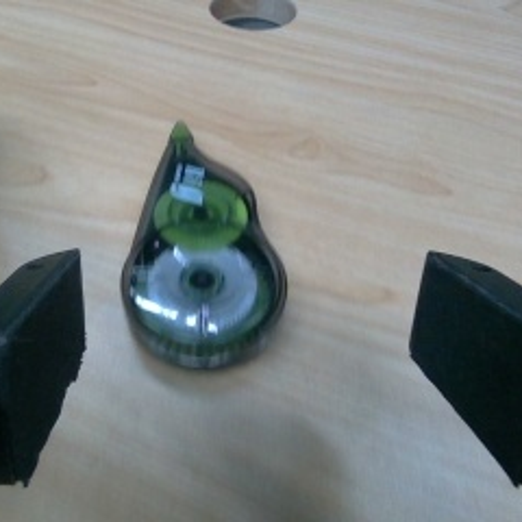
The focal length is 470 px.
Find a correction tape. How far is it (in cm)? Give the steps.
Pixel: (203, 272)
Endpoints: (138, 230), (285, 278)
Apparent size = √((285 − 138)² + (278 − 230)²) = 155 px
True size ≈ 4.9 cm
Depth = focal length × true size ÷ apparent size = 470 × 4.9 ÷ 155 = 14.9 cm
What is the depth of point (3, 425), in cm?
6.6
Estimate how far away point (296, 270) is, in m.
0.160
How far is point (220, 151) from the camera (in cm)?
19.6
